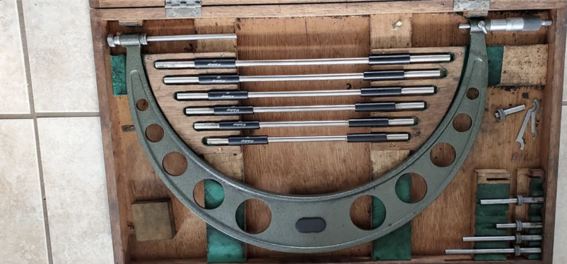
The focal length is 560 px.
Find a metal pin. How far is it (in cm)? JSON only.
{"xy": [304, 63], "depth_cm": 78.1}
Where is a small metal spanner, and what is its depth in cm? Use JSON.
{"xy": [525, 123], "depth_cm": 80.9}
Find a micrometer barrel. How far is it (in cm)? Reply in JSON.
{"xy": [512, 24], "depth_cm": 76.6}
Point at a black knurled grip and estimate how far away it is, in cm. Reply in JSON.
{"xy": [384, 75], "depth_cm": 77.6}
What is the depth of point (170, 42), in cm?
80.5
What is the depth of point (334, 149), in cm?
82.8
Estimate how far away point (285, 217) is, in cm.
81.2
